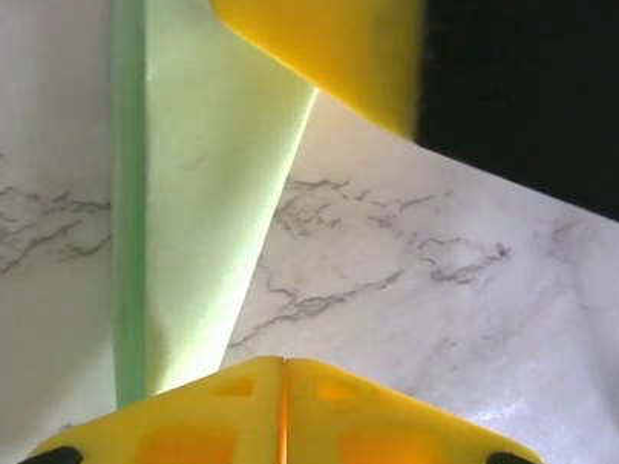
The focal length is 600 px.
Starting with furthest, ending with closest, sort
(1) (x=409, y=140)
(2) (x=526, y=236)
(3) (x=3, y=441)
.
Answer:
(2) (x=526, y=236) > (3) (x=3, y=441) > (1) (x=409, y=140)

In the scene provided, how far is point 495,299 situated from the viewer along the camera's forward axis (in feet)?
0.52

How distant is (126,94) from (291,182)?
1.39 inches

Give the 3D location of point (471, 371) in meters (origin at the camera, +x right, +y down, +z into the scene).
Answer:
(0.042, 0.036, 0.160)

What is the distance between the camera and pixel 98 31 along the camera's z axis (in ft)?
0.28

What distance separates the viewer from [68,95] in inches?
3.29

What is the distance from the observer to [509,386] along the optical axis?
6.79 inches

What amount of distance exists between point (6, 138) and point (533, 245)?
13.3cm

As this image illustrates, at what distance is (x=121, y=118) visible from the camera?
8.9 centimetres

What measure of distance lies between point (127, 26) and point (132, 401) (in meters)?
0.06

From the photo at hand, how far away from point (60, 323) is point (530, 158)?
7.1cm

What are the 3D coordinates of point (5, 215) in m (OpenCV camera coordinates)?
(-0.043, -0.002, 0.082)

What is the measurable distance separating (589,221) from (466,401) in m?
0.07

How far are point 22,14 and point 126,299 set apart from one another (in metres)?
0.04

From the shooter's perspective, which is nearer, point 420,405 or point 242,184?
point 420,405

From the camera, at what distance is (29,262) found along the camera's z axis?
8.6 centimetres

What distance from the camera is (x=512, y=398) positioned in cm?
17.5

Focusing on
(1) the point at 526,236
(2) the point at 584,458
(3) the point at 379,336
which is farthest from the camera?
(2) the point at 584,458

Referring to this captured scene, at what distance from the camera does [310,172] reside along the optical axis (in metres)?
0.11

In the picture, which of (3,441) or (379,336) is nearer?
(3,441)

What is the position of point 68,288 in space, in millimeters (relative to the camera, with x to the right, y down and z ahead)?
(-37, 9, 90)

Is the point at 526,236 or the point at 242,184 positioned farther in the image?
the point at 526,236

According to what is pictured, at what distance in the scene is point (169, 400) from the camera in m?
0.07
